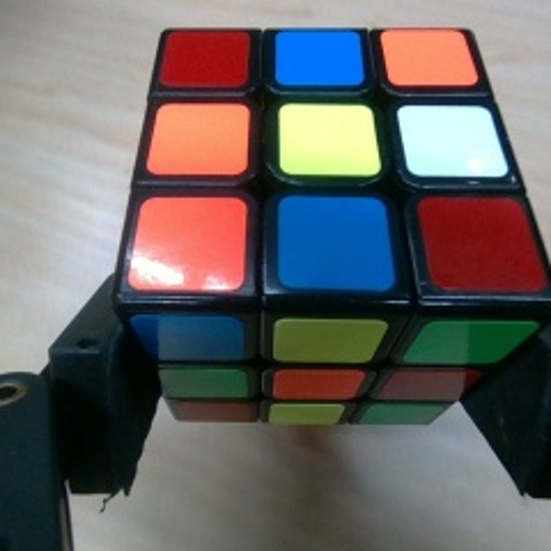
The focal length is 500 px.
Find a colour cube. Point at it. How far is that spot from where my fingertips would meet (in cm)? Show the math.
Where the fingertips would meet: pixel (295, 313), depth ≈ 11.2 cm
Colour cube: pixel (334, 290), depth ≈ 5.8 cm
Forward = object depth − fingertip depth = 5.8 − 11.2 = -5.4 cm
Right of the fingertips ≈ 0.0 cm
Down from the fingertips ≈ -0.7 cm
Straight-line distance = √(forward² + right² + down²) = √((-5.4)² + 0.0² + (-0.7)²) = 5.4 cm
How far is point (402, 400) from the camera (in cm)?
8.5
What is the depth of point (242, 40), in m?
0.078
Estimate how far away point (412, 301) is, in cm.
5.8
